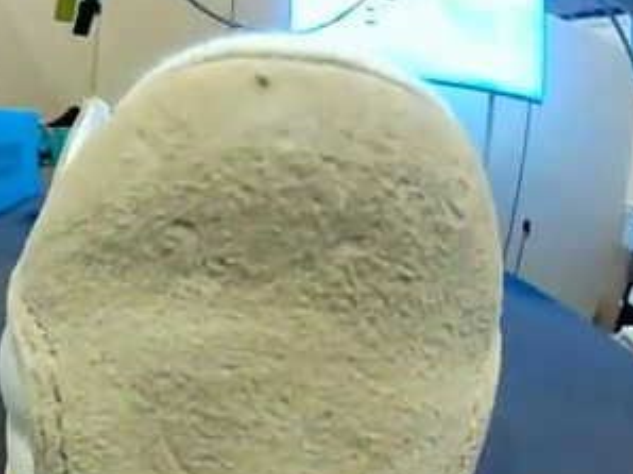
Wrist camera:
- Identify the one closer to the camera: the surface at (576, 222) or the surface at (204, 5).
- The surface at (204, 5).
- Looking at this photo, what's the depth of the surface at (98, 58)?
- 2.14m.
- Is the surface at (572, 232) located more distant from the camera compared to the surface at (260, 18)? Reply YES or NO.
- YES.
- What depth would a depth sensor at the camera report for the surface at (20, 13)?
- 2.04m.
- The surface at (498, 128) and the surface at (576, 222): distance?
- 0.75m.
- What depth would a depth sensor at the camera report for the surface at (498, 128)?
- 2.31m.
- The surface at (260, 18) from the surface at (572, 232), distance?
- 2.10m.
